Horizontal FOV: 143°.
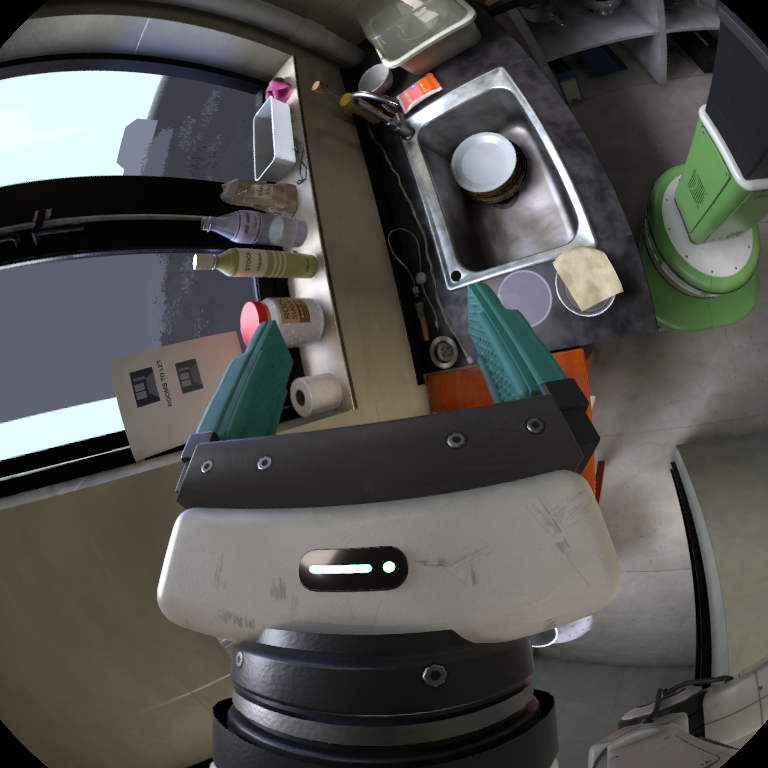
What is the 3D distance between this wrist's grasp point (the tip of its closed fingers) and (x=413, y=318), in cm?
66.5

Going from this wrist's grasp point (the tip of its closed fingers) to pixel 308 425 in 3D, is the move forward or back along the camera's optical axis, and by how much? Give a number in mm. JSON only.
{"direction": "forward", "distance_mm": 395}

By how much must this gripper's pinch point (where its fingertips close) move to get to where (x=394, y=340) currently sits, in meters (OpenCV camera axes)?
(0.031, -0.077, 0.604)

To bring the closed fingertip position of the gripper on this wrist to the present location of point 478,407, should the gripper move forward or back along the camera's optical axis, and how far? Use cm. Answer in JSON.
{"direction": "back", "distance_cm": 8.3}

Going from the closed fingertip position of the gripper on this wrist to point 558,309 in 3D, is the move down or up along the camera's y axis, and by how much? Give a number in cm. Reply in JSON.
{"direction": "up", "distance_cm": 12.9}

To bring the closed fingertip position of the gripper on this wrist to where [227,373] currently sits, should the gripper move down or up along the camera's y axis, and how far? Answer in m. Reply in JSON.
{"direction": "down", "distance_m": 0.026}

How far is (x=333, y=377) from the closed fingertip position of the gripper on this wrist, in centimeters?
49.8

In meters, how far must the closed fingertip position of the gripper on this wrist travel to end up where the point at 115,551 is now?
0.467

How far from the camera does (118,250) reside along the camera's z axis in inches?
16.35

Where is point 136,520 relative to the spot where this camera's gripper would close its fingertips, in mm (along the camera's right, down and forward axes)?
(-341, 221, 151)

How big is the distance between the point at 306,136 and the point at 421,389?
2.482 feet

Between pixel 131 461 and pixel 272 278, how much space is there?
1.715ft

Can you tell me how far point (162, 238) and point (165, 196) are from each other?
107 millimetres

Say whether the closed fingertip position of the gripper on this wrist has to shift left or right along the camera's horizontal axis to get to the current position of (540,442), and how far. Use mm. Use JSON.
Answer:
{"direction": "right", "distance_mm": 37}

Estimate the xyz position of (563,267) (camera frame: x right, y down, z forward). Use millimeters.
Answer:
(344, -223, 491)

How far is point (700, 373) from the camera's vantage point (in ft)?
2.597

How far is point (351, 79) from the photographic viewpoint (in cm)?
76.7

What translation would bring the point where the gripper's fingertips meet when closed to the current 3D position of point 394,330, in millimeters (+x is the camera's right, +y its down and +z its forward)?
(31, -104, 609)

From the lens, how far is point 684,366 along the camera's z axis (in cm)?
84.3

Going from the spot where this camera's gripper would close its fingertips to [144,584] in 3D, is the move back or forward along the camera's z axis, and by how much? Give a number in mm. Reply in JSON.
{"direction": "forward", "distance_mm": 131}
